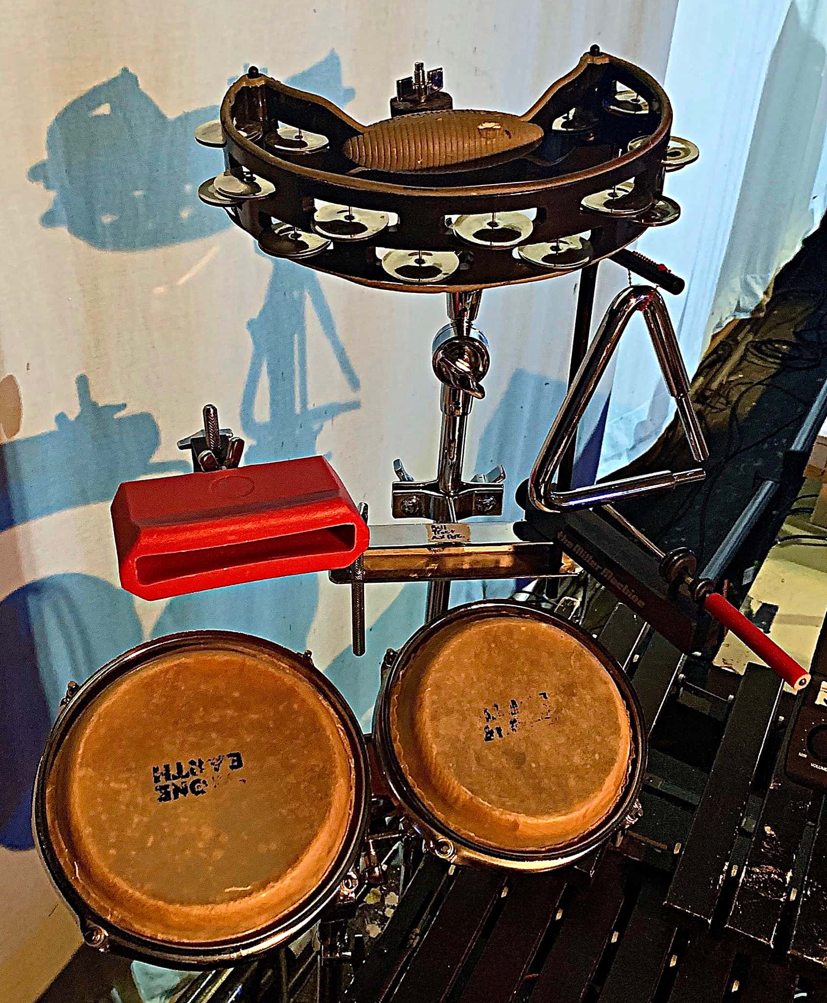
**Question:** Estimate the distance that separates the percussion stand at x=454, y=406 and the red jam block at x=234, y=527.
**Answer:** 248 mm

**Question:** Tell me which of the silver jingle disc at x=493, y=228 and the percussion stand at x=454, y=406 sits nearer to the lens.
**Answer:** The silver jingle disc

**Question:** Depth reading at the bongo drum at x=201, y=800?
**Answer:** 993 mm

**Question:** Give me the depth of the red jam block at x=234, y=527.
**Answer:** 941 mm

